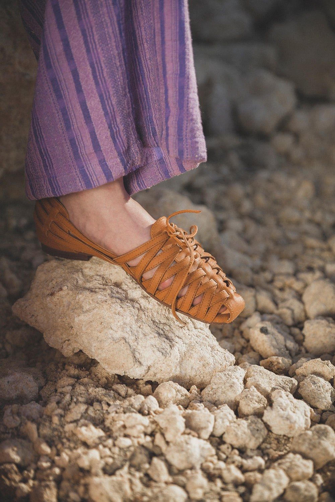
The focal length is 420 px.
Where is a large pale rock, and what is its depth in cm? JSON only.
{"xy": [118, 324], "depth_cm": 40.9}
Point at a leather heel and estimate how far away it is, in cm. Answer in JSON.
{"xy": [66, 254], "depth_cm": 45.9}
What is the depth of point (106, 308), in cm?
41.7
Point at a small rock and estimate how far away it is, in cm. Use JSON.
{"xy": [268, 381], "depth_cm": 40.2}
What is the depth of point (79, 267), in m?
0.464
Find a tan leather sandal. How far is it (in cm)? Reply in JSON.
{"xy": [155, 254], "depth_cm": 42.4}
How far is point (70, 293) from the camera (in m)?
0.431
